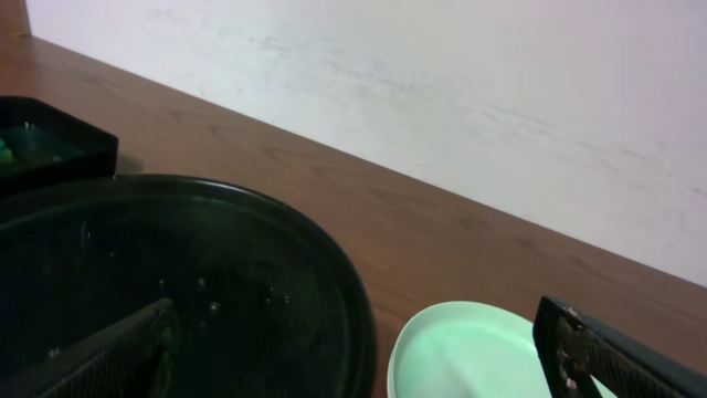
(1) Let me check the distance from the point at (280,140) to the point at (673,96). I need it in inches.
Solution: ~22.1 inches
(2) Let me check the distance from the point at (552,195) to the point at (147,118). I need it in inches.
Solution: ~25.8 inches
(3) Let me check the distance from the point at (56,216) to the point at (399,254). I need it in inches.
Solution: ~13.9 inches
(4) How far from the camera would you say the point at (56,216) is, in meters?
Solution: ~0.337 meters
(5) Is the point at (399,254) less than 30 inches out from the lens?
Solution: yes
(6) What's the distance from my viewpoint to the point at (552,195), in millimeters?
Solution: ~550 millimeters
